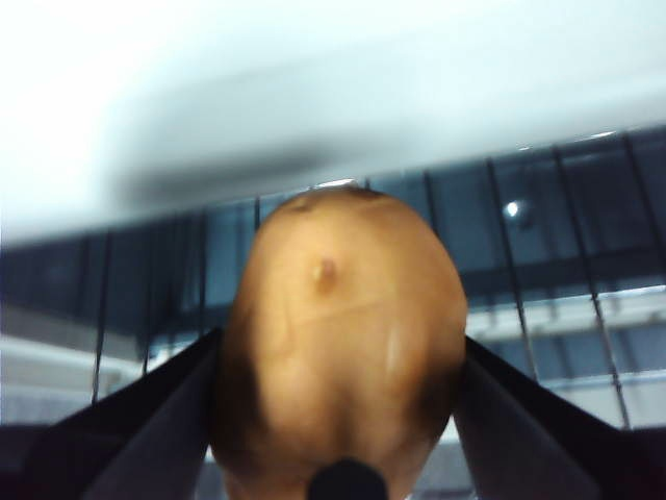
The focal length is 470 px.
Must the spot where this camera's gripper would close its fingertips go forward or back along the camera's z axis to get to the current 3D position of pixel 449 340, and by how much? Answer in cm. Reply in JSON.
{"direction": "back", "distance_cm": 3.2}

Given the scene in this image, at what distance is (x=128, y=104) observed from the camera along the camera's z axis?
0.349 ft

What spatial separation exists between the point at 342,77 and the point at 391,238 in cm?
3.9

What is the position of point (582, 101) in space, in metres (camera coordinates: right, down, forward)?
(0.062, -0.038, 0.121)

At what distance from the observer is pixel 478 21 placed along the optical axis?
9.6cm

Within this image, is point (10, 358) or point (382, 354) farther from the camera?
point (10, 358)

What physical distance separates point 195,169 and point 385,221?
61 mm

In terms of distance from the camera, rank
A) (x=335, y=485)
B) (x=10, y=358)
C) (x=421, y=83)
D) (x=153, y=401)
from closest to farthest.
(x=335, y=485), (x=153, y=401), (x=421, y=83), (x=10, y=358)

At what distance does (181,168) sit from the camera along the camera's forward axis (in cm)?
13.0

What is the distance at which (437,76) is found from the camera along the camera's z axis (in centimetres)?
11.0

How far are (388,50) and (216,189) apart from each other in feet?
0.22

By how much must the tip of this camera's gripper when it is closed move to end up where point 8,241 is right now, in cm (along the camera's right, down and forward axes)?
(-10.9, -2.8, 2.0)

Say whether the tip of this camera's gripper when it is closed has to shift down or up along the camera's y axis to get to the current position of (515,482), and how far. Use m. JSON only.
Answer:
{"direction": "down", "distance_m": 0.020}

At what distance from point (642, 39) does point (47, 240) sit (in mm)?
176

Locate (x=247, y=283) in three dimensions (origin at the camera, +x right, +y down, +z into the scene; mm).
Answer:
(-21, 8, 104)

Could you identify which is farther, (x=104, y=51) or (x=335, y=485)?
(x=104, y=51)

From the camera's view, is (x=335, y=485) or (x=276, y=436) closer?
(x=335, y=485)

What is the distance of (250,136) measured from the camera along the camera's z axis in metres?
0.12

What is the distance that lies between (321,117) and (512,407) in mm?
79

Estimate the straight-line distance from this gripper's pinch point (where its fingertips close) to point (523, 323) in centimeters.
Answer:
10.0

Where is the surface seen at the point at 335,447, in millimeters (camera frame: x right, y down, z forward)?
(-1, 37, 88)

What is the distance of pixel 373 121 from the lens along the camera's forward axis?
0.12 metres

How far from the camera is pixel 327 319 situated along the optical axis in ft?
0.30

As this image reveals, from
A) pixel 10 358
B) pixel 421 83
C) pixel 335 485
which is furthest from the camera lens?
pixel 10 358

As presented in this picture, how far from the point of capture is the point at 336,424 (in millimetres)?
88

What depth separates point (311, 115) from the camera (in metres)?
0.12

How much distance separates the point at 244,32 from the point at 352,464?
3.14 inches
